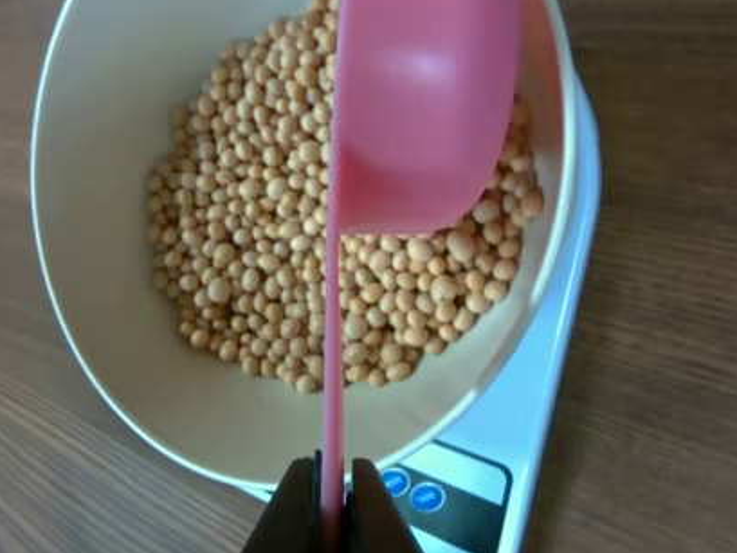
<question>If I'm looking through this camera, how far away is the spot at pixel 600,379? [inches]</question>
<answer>8.1 inches.</answer>
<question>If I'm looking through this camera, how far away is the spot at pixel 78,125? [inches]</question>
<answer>7.4 inches.</answer>
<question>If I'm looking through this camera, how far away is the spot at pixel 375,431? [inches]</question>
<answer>6.1 inches.</answer>
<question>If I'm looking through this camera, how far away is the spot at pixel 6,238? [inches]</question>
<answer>14.5 inches.</answer>
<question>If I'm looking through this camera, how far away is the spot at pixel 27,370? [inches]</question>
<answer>14.4 inches.</answer>
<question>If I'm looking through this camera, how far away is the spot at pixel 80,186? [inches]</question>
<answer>7.6 inches.</answer>
